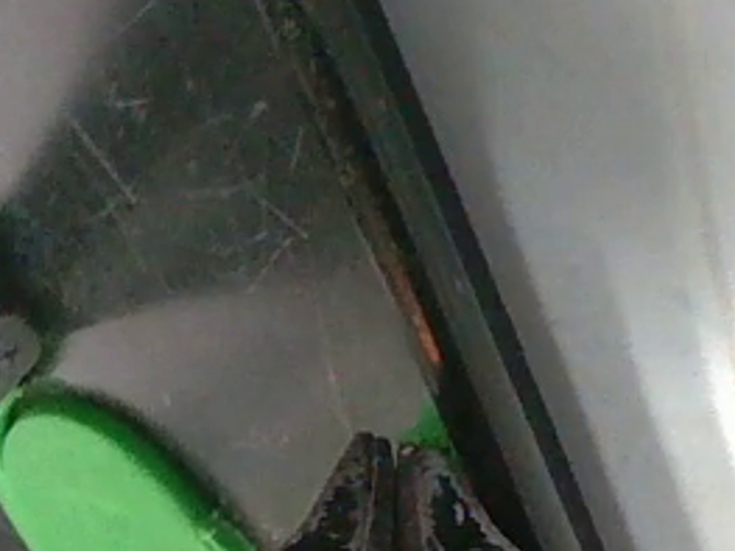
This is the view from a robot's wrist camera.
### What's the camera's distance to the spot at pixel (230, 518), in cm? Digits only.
19.5

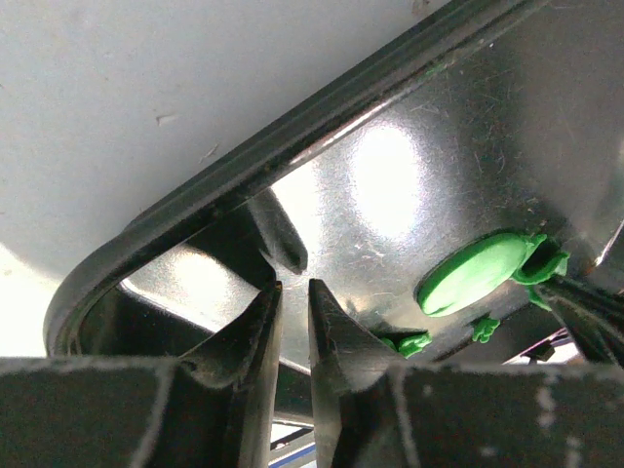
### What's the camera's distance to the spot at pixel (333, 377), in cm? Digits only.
6.3

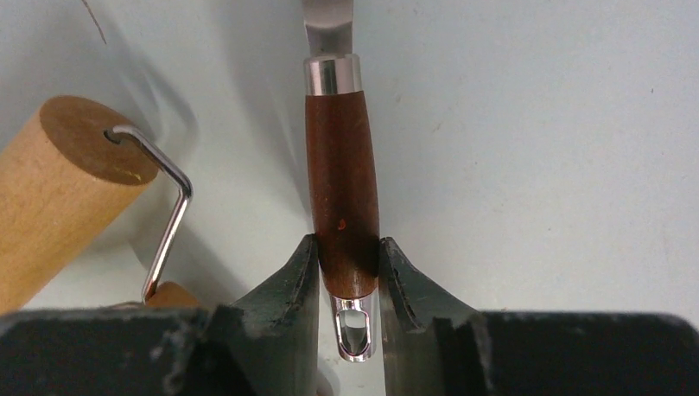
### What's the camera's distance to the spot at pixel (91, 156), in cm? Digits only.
11.7

